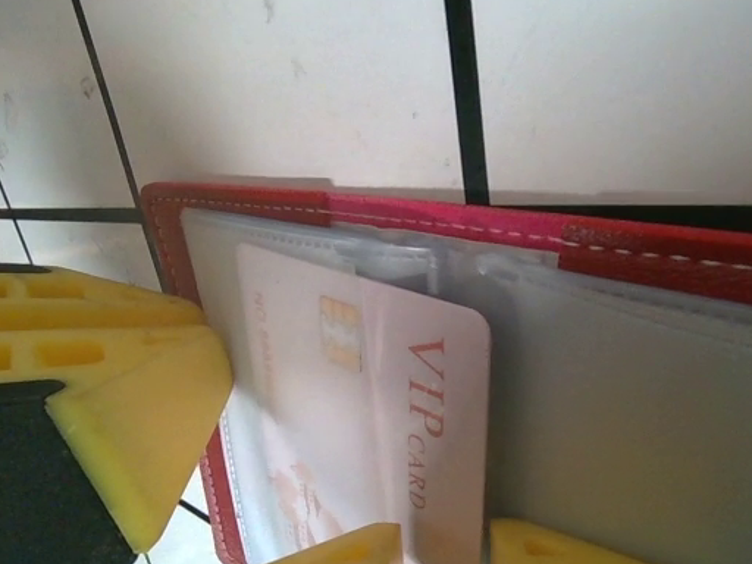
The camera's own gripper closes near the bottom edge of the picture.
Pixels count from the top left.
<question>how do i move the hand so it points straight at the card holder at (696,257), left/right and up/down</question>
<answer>2.5 centimeters to the right, then 5.3 centimeters up</answer>
